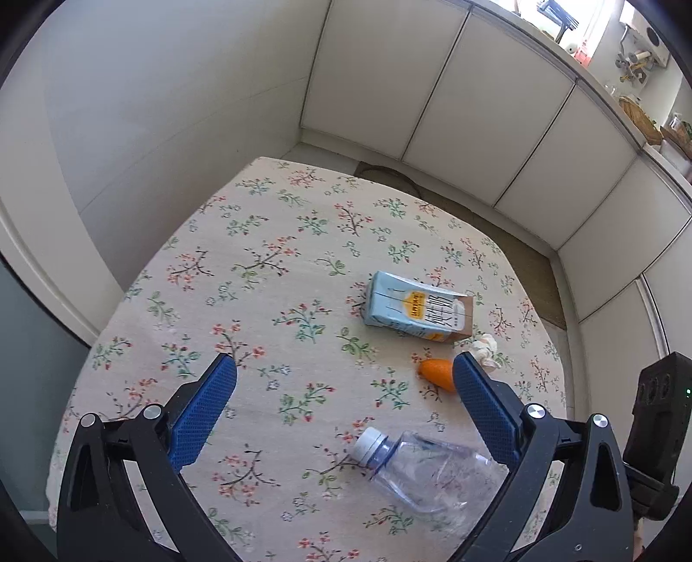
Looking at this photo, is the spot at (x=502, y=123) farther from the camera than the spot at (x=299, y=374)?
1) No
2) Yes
2) Yes
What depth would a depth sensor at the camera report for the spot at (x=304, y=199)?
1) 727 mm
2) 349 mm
2) 349 mm
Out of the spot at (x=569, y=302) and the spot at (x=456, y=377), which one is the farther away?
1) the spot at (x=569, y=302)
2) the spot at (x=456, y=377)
1) the spot at (x=569, y=302)
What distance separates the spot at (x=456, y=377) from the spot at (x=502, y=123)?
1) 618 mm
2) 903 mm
2) 903 mm
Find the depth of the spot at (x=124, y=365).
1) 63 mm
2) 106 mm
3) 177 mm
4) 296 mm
3) 177 mm
